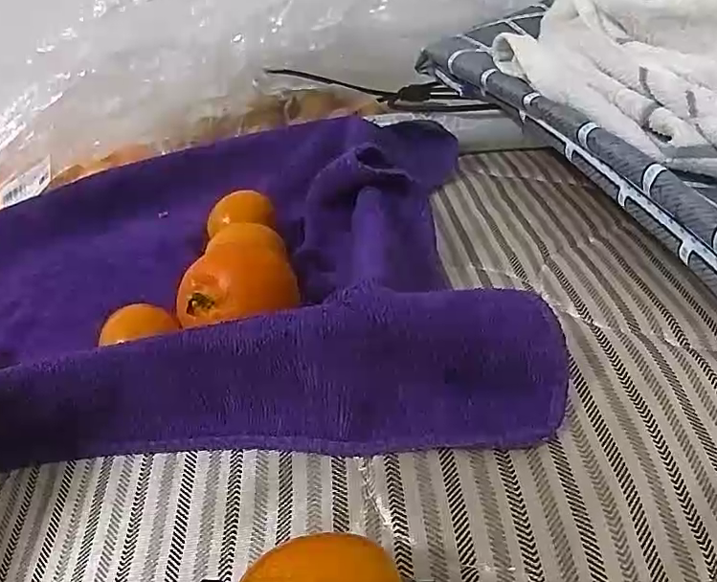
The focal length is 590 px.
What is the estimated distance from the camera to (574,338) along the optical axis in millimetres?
198

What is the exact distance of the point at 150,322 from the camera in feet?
0.630

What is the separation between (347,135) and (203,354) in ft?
0.615

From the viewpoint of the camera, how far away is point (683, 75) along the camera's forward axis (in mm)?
228

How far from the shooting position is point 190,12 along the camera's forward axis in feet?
1.302

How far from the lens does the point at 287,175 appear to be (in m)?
0.317

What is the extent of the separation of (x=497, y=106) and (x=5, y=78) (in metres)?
0.418

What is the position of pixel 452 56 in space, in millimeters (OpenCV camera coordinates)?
(59, -151, 352)

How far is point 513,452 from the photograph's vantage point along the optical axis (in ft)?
0.523

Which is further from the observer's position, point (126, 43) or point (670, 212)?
point (126, 43)

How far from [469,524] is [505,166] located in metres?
0.247

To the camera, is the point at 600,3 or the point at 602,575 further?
the point at 600,3

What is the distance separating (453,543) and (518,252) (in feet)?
0.490

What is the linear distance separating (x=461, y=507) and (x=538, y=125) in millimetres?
217

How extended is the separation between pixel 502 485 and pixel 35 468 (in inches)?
6.36

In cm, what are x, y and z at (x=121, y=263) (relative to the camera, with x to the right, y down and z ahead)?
(-12.4, -1.9, 29.6)

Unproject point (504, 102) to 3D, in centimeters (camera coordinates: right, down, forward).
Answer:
(8.2, -11.1, 32.2)

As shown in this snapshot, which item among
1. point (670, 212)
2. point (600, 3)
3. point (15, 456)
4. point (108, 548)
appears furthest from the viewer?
point (600, 3)

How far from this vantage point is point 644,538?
128 mm

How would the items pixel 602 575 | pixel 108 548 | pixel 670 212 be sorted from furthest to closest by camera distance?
pixel 670 212
pixel 108 548
pixel 602 575

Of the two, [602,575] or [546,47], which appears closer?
[602,575]

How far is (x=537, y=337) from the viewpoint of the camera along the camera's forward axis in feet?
0.526

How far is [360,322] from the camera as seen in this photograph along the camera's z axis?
6.36 inches
